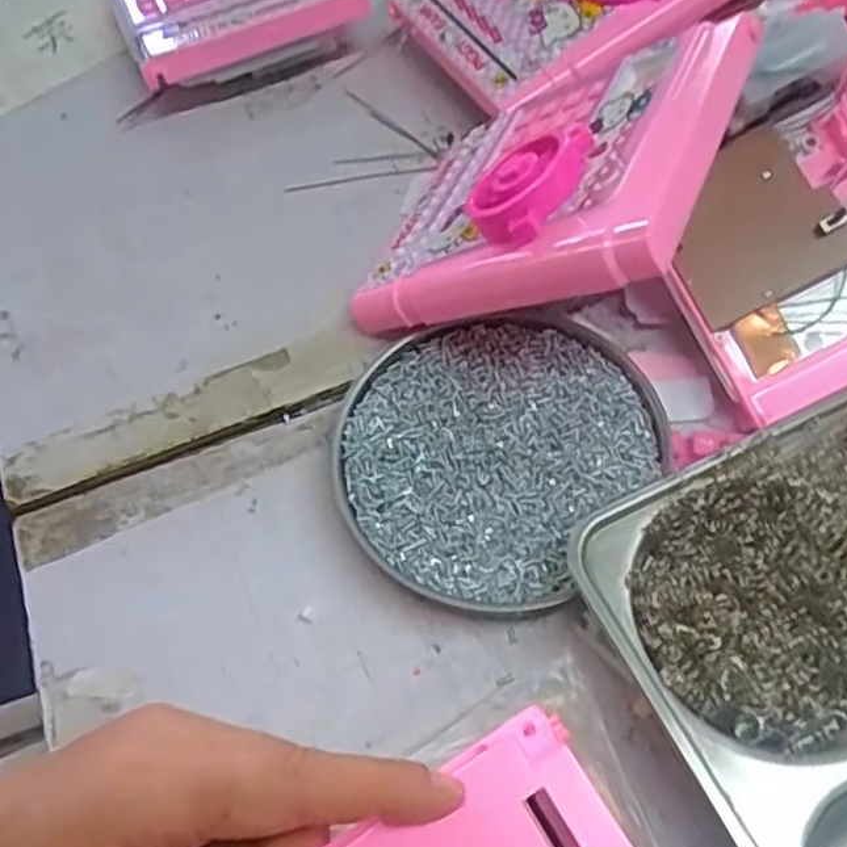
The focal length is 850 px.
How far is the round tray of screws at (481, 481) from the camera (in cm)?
36.0
